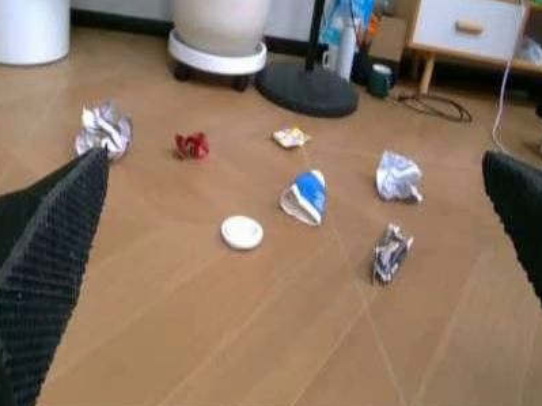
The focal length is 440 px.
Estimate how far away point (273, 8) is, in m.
2.11
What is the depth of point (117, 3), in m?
2.02
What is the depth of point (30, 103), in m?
1.35
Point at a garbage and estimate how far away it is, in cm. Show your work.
Pixel: (398, 174)
Endpoints: (377, 175), (420, 177)
Apparent size = sqrt((420 - 377)^2 + (177 - 175)^2) = 43 px
Actual size ≈ 11.9 cm
Depth = focal length * actual size / apparent size = 440 * 11.9 / 43 = 121.8 cm
